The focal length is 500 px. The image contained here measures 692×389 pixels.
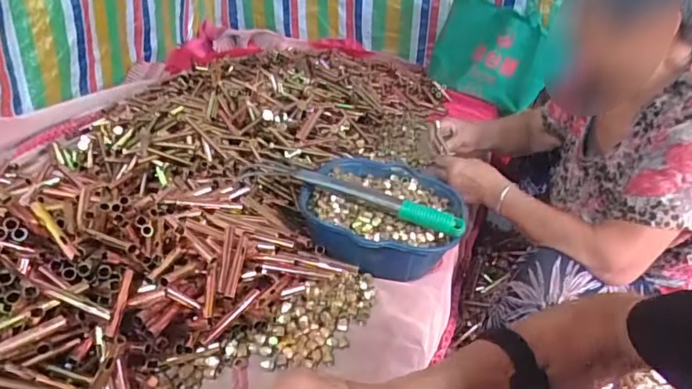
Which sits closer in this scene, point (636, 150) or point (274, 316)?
point (274, 316)

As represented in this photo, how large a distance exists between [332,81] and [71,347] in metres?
0.808

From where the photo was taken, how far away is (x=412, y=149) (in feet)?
3.602

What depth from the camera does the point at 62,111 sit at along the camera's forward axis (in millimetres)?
1048

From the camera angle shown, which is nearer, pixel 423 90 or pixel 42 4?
pixel 42 4

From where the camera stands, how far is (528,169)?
1329 millimetres

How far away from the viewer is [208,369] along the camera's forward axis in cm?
52.5

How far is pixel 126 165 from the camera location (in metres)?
0.857

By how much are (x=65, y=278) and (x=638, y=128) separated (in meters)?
0.803

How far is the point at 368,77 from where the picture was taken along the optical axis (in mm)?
1307

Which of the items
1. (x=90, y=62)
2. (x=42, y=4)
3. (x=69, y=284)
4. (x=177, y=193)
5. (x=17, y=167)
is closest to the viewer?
(x=69, y=284)

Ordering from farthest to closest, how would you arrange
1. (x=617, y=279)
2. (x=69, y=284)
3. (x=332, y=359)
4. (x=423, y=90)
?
(x=423, y=90) > (x=617, y=279) > (x=332, y=359) > (x=69, y=284)

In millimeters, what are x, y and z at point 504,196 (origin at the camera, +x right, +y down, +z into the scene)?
(261, 3, 833)

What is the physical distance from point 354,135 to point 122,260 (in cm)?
59.8

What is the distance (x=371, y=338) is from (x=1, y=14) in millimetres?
973

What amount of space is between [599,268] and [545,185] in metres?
0.628

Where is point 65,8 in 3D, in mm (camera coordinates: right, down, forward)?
(-614, -408, 1106)

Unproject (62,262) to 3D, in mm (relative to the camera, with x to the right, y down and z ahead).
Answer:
(-276, 66, 492)

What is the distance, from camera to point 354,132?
1047 millimetres

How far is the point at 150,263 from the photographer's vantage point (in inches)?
21.30

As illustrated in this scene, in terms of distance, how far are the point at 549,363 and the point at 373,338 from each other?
23.3 centimetres

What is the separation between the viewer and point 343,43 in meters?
1.624

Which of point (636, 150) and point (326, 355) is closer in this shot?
point (326, 355)
